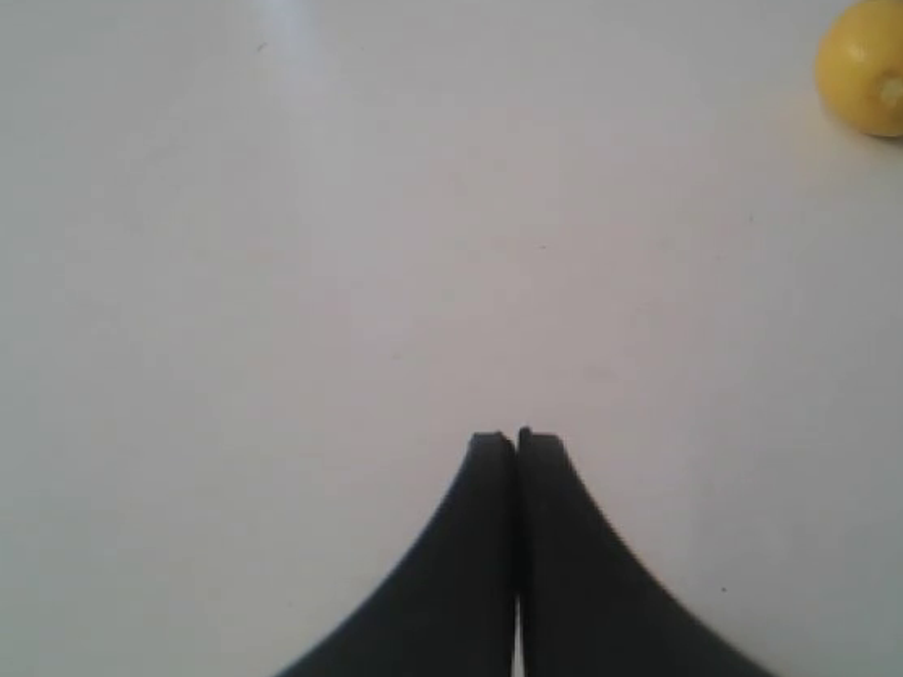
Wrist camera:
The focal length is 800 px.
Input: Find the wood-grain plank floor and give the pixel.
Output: I can't spot any wood-grain plank floor.
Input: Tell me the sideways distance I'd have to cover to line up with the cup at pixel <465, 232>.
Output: I can't tell, because I don't see any cup.
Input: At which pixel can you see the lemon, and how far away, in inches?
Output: <892, 62>, 13.2 inches
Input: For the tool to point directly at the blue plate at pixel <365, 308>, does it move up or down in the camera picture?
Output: There isn't a blue plate in this view.
